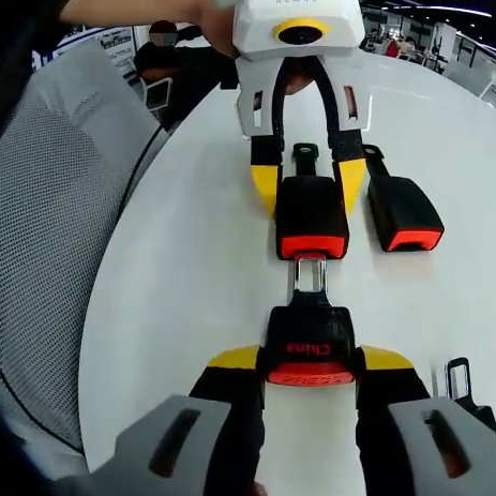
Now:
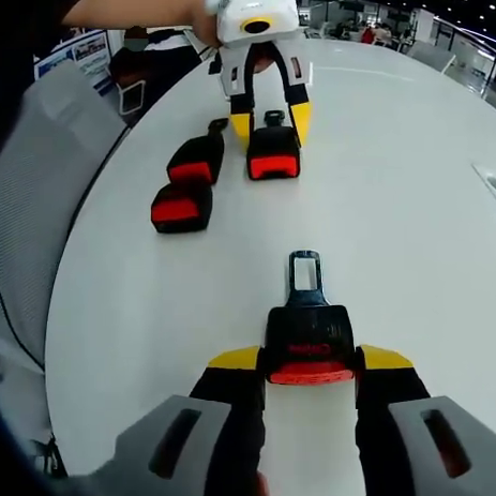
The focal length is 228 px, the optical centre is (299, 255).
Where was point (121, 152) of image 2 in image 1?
[164, 163]
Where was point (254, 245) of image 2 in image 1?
[402, 341]
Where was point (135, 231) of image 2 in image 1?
[220, 305]
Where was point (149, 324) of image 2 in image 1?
[276, 442]
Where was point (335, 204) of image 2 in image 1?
[463, 284]
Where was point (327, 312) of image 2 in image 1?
moved
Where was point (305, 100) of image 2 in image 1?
moved
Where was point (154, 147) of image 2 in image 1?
[216, 164]
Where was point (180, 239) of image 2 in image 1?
hidden
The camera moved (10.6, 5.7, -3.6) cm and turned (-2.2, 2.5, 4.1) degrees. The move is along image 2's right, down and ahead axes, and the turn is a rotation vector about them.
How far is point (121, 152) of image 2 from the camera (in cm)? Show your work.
In image 1: (164, 163)
Lens distortion: too large to triangulate
Estimated depth ≈ 27.2 cm
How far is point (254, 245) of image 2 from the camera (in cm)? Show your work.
In image 1: (402, 341)
Lens distortion: too large to triangulate
Estimated depth ≈ 18.1 cm
